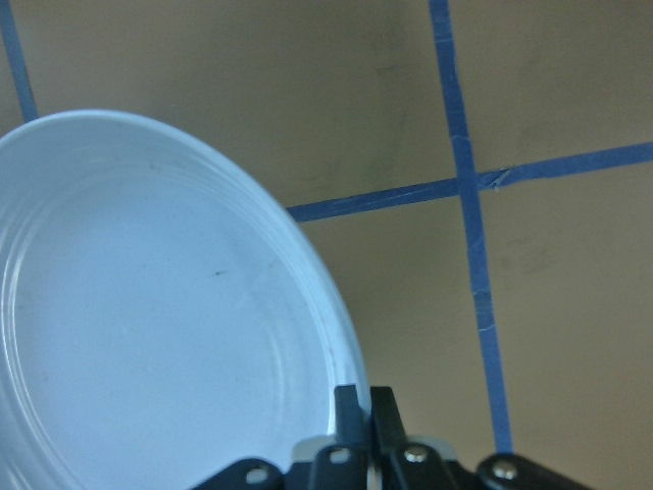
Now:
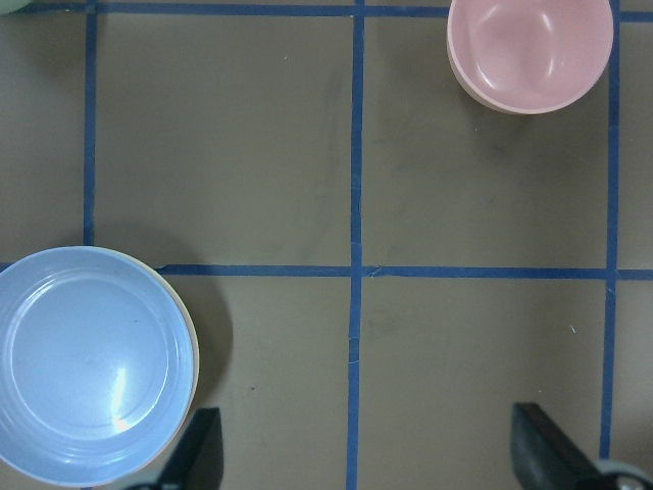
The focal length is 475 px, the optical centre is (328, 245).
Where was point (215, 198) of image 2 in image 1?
[219, 112]
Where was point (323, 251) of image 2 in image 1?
[407, 161]
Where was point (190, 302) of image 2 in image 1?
hidden
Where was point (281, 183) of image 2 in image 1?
[316, 62]
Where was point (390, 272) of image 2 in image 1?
[526, 173]
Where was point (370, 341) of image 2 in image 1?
[509, 292]
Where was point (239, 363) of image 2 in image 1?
hidden
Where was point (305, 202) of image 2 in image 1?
[362, 86]
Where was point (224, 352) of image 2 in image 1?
hidden
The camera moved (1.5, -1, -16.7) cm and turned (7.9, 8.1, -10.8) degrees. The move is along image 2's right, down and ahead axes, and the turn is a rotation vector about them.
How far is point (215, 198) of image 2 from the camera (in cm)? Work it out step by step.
Same point in image 1: (219, 112)
Lens distortion: small
Without the rotation = (219, 112) rotated by (-7.9, -8.1, 10.8) degrees = (172, 152)
Shift in y = 152 - 198 = -46 px
Pixels from centre = 152 - 245 = -93 px
Depth = (focal length · move down - pixels from centre · move ahead) / shift = (475 · (-1) - (-93) · (-16.7)) / (-46) = (-475 - 1553.1) / (-46) = -2028.1 / (-46) = 44.1 cm
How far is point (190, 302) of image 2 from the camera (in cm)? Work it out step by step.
Same point in image 1: hidden, so can't triangulate
Estimated depth ≈ 43.9 cm
